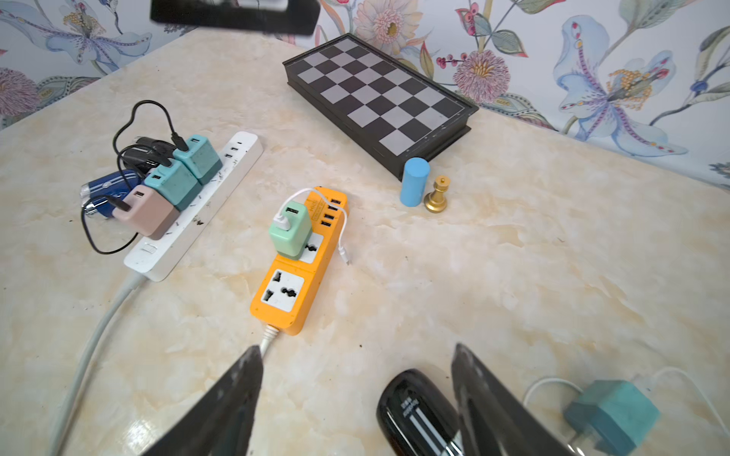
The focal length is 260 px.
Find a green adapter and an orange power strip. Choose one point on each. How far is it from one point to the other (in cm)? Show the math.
Green adapter: at (290, 241), depth ~ 24.3 cm
Orange power strip: at (282, 301), depth ~ 25.5 cm
Gap across the image ~ 5.8 cm
Depth gap = 25.5 - 24.3 = 1.2 cm
Straight-line distance = sqrt(gap across the image**2 + depth gap**2) = sqrt(5.8**2 + 1.2**2) = 5.9 cm
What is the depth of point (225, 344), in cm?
26.4
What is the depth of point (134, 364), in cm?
25.8
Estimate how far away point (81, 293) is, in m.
0.300
